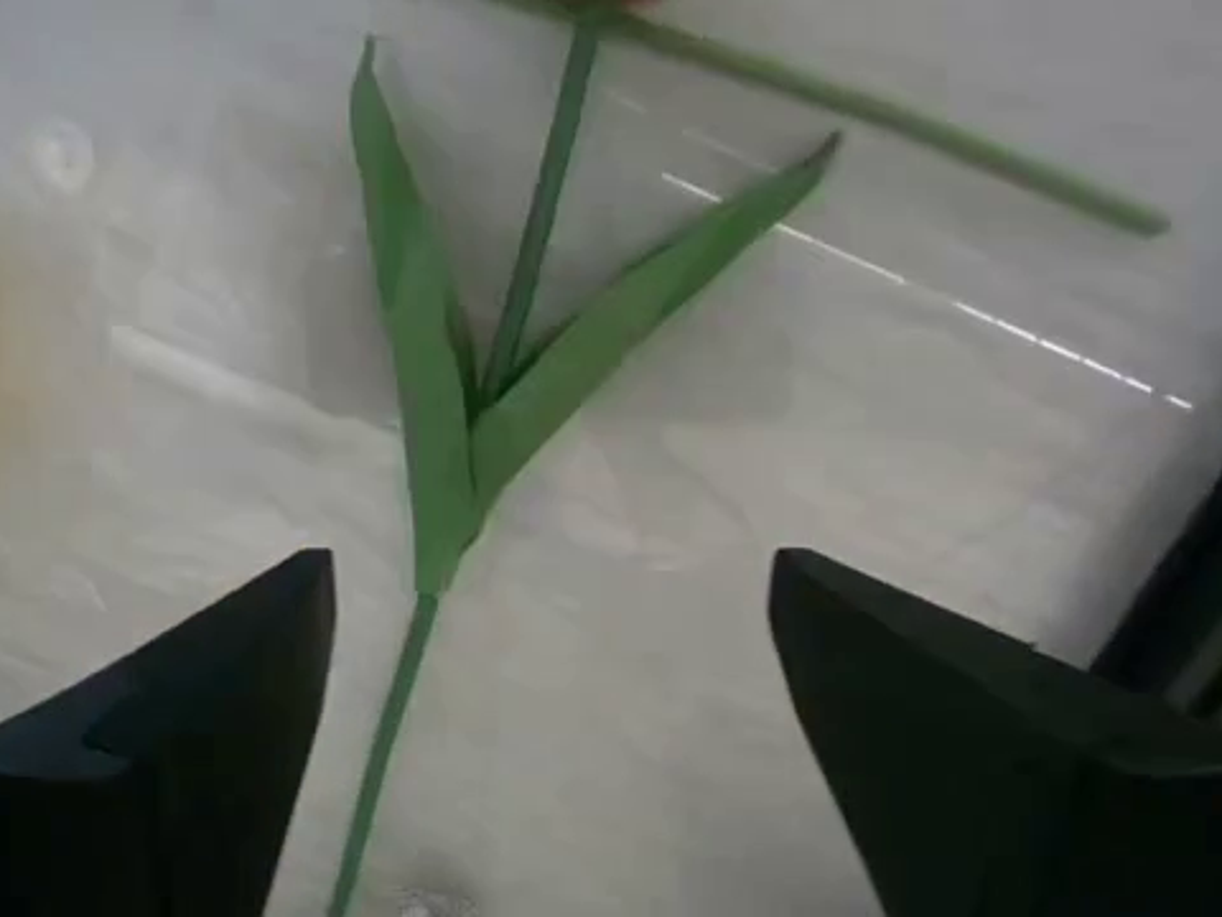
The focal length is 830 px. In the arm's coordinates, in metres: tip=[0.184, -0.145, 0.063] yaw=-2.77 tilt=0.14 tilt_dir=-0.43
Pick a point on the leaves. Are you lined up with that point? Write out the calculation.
Leaves: pixel (446, 419)
Spot straight below the gripper: (574, 450)
Gap right in the picture ~ -0.027 m
Gap up in the picture ~ 0.007 m
Picture right, in the arm's axes = (cos(yaw), sin(yaw)) = (cos(-2.77), sin(-2.77)) = (-0.932, -0.363)
Picture up, in the arm's axes = (-sin(yaw), cos(yaw)) = (0.363, -0.932)
Move = gap right * picture right + gap up * picture up = -0.027 * (-0.932, -0.363) + 0.007 * (0.363, -0.932) = (0.028, 0.003) m
Target = tip + move = (0.184, -0.145) + (0.028, 0.003) = (0.212, -0.142) m
Distance to move = sqrt(0.028**2 + 0.003**2) = 0.028 m
Lined up (within 0.02 m)? 0.028 >= 0.02, so no
